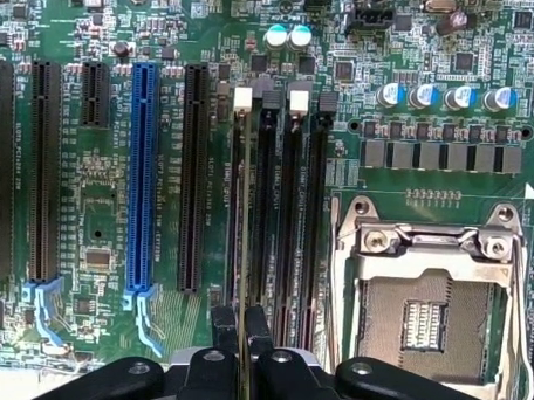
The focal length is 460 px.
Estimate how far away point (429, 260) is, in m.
0.176
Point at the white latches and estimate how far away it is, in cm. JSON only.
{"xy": [241, 97], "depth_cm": 16.8}
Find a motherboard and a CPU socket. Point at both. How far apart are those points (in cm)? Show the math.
Motherboard: pixel (97, 197), depth: about 19.3 cm
CPU socket: pixel (430, 308), depth: about 18.4 cm
Gap across the image: about 14.2 cm
Depth gap = 19.3 - 18.4 = 0.9 cm
Total distance = sqrt(gap across the image^2 + depth gap^2) = sqrt(14.2^2 + 0.9^2) = 14.2 cm
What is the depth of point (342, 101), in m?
0.183
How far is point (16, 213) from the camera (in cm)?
19.5
